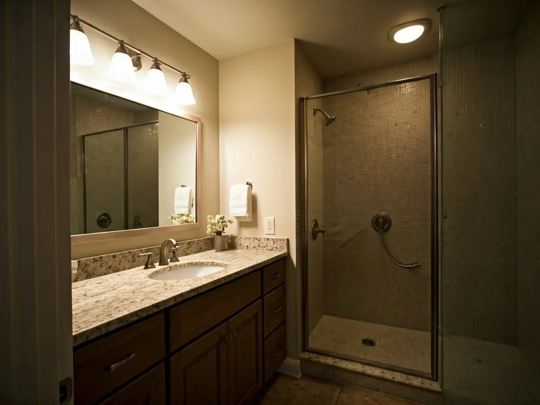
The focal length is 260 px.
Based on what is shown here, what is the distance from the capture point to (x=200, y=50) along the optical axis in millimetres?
2017

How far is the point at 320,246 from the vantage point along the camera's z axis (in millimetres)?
2335

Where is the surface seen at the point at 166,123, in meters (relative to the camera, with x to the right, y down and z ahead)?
(-0.69, -0.52, 1.74)

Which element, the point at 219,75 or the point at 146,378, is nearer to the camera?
the point at 146,378

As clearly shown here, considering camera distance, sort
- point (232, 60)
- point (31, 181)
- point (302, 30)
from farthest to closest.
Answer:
point (232, 60) → point (302, 30) → point (31, 181)

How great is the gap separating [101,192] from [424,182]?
90.2 inches

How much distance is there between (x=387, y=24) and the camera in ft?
5.80

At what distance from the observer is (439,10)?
1582 mm

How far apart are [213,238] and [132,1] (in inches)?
62.6

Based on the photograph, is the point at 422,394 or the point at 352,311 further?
the point at 352,311

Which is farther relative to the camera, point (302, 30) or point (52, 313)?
point (302, 30)

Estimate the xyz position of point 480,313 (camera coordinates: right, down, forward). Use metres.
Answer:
(1.19, 0.63, 1.46)

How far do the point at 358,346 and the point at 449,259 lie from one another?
1.00 metres

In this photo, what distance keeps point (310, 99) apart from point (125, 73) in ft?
4.15

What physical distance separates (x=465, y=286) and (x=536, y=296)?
31cm

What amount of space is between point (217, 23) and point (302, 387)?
250 centimetres

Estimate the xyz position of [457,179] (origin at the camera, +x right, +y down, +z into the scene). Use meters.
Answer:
(1.12, -0.14, 1.54)

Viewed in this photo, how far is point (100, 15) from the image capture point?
1367 mm

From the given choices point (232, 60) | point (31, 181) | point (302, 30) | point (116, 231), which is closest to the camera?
point (31, 181)

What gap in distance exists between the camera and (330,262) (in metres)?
2.43

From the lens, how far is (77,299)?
0.97 meters

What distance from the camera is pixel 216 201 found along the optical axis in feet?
7.15

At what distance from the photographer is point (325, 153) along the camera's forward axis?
94.7 inches
